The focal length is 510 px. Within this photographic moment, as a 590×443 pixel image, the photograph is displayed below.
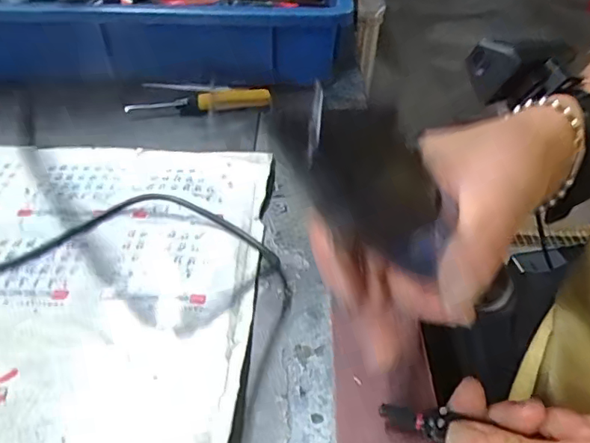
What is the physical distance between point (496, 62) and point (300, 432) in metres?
0.224

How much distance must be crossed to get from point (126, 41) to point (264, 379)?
32.8 cm

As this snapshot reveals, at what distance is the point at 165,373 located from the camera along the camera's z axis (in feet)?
0.876

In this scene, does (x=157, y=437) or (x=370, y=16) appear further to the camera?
(x=370, y=16)

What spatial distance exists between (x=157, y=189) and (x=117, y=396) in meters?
0.161

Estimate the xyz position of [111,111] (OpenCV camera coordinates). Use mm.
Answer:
(-163, -97, 453)

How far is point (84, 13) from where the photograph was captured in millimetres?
432

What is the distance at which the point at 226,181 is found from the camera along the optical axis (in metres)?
0.368

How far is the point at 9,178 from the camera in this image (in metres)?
0.386

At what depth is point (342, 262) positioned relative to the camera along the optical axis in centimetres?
20.4

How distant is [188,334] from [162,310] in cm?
2.3

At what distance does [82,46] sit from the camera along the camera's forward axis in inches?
17.89

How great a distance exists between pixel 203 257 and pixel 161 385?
0.292ft

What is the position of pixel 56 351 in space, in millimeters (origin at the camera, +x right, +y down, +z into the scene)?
(-129, 70, 276)

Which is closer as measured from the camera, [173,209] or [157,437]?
[157,437]

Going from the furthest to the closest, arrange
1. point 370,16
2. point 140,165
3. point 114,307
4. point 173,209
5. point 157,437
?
point 370,16
point 140,165
point 173,209
point 114,307
point 157,437

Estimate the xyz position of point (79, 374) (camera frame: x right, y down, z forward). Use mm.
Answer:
(-112, 80, 266)

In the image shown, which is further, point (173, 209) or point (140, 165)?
point (140, 165)

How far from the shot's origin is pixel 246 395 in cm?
25.6

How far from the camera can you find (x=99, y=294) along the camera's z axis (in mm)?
303

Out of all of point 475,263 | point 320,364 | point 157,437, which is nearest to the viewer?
point 475,263

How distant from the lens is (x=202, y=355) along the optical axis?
0.893 ft

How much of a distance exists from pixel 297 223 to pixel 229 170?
6.9 centimetres
